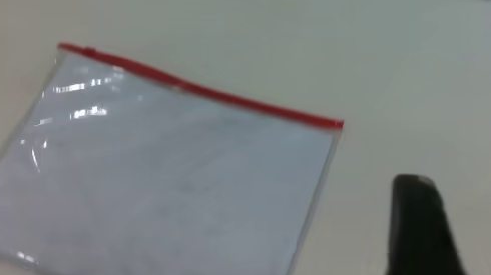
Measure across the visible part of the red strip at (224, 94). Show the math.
Physical size ≈ 33.6 cm
Opposite edges: (58, 46), (341, 128)
Size in the image = √((341 − 58)² + (128 − 46)²) = 295 px
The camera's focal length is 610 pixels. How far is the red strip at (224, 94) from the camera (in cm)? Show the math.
Distance from the camera = focal length × physical size / size in the image = 610 × 33.6 / 295 = 69.5 cm
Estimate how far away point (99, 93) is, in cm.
65.6
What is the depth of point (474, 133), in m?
0.624
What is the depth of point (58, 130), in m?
0.625
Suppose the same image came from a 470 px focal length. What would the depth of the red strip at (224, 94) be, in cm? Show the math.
Distance from the camera = focal length × physical size / size in the image = 470 × 33.6 / 295 = 53.5 cm
